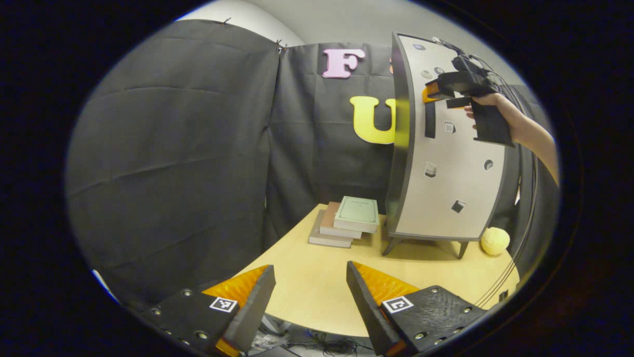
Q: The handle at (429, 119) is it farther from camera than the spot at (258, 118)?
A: No.
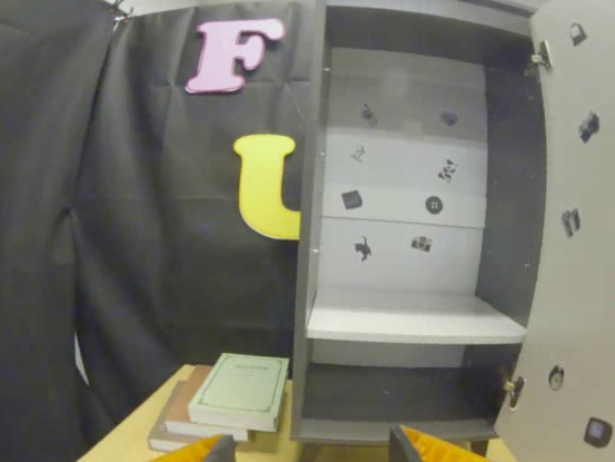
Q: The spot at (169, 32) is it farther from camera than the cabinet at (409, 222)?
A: Yes.
